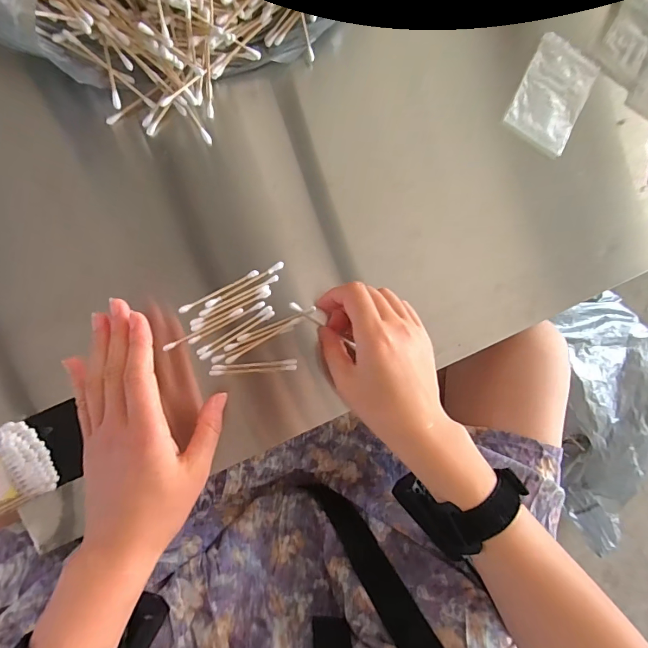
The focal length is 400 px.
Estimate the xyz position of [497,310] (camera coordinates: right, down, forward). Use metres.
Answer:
(0.160, -0.013, 0.367)

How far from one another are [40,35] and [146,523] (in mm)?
340

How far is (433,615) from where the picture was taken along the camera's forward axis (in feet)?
1.070

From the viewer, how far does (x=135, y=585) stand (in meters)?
0.253

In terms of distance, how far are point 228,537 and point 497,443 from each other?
276 millimetres

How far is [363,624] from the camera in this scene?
0.341m

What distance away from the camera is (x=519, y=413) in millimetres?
393

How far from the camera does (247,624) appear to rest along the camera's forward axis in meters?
0.330

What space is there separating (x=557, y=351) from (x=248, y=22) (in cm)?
40.4

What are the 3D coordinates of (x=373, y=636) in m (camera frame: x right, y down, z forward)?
(0.041, 0.258, 0.329)

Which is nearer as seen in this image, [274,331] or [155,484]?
[155,484]

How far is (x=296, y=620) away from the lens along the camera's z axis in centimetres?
35.9

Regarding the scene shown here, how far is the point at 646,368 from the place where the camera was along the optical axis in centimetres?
85.4

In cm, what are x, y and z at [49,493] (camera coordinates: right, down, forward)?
(-22.2, 13.7, 32.1)

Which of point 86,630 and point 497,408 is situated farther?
point 497,408

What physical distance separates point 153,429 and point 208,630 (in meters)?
0.196

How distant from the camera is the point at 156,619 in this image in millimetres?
288

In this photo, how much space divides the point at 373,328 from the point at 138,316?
163 mm

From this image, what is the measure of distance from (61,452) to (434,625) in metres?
0.332

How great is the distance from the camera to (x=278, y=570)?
1.323 ft

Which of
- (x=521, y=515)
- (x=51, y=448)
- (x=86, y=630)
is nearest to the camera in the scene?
(x=86, y=630)

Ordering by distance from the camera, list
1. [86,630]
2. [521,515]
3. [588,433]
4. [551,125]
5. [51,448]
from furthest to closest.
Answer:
[588,433], [551,125], [51,448], [521,515], [86,630]

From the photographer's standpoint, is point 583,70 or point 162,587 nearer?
point 162,587
